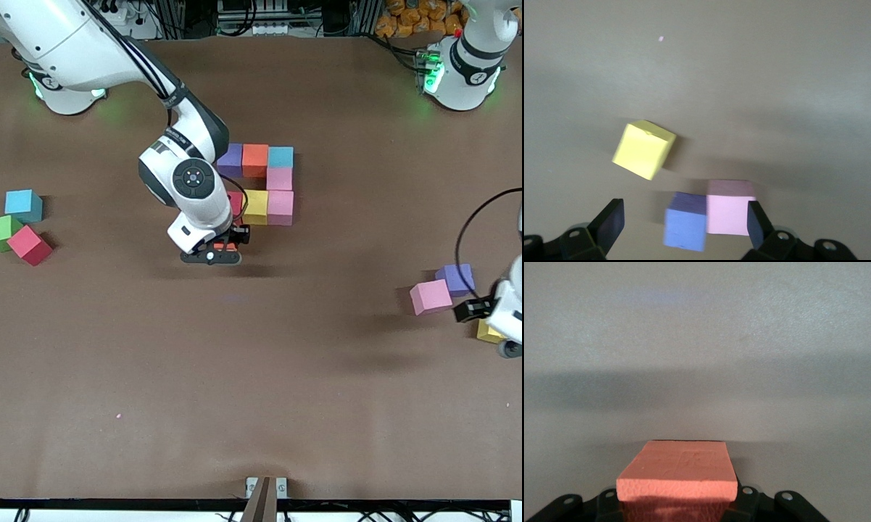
**Question:** Find the depth of the loose yellow cube at (644,150).
(A) 16 cm (B) 29 cm
**Answer:** B

**Question:** Say the depth of the point at (853,42).
(A) 30 cm (B) 14 cm (C) 7 cm
**Answer:** A

**Question:** With the point at (839,20) as zero, what's the depth of the point at (526,83)?
(A) 9 cm (B) 6 cm
**Answer:** B

**Question:** Need depth of the point at (573,15) from the camera.
(A) 22 cm (B) 33 cm
**Answer:** B

**Question:** The point at (770,141): less than 60 cm from camera?
(A) No (B) Yes
**Answer:** B

**Question:** What's the camera depth reading for the point at (706,118)?
(A) 19 cm (B) 33 cm
**Answer:** B

**Question:** Please tell me the depth of the point at (829,17) as seen from the camera.
(A) 15 cm (B) 4 cm (C) 29 cm (D) 7 cm
**Answer:** C

